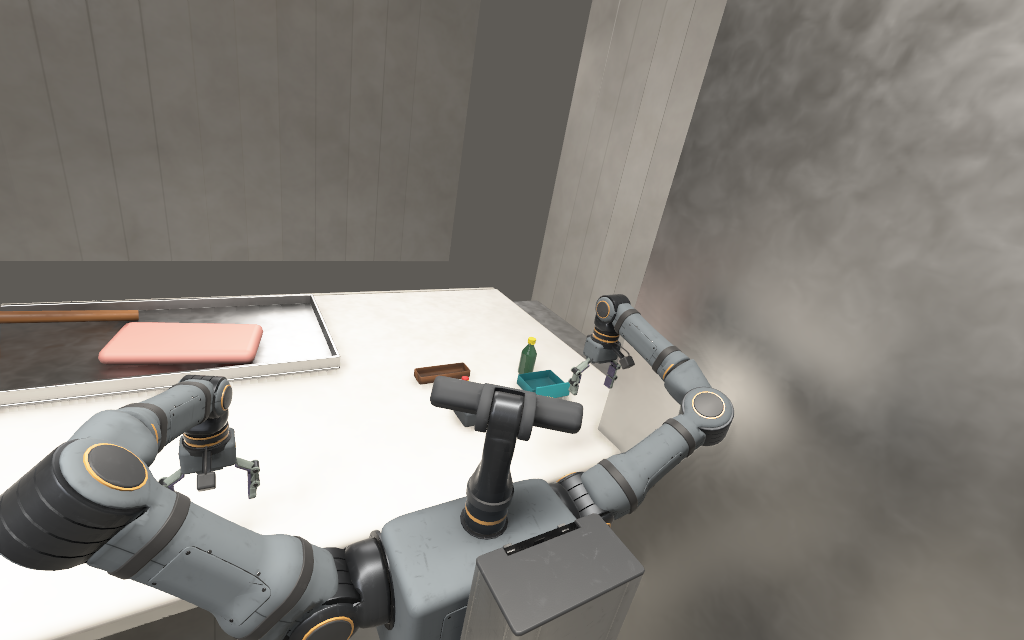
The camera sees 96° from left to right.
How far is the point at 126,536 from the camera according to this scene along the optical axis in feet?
1.391

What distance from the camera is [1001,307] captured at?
0.658m

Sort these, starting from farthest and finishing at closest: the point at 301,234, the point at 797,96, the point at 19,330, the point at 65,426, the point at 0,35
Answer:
the point at 301,234, the point at 0,35, the point at 19,330, the point at 65,426, the point at 797,96

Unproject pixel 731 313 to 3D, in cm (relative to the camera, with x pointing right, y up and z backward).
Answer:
(48.3, 1.4, -101.3)

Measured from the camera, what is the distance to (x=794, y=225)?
88.9 cm

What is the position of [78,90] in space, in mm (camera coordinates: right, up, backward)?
(-3198, 1693, -3396)

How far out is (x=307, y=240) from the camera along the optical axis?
4.641 metres

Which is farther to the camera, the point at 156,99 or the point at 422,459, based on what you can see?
the point at 156,99

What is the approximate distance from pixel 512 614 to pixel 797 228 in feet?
2.759

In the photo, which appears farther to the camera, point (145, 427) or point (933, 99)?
point (933, 99)

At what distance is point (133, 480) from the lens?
1.414 ft

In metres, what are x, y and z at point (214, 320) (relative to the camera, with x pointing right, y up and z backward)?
(-1.030, -0.002, -1.594)

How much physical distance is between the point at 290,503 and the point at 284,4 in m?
4.313

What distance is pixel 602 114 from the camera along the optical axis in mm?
2993

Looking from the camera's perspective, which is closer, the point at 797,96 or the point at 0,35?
the point at 797,96

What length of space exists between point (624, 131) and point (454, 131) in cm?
259.2

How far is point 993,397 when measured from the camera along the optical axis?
67.1cm

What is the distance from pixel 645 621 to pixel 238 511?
110.0cm

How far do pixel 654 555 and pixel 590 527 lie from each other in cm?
85.0

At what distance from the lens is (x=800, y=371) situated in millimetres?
897

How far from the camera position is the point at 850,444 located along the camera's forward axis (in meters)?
0.832

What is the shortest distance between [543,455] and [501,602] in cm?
82.0

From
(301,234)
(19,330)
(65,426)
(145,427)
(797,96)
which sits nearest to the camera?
(145,427)
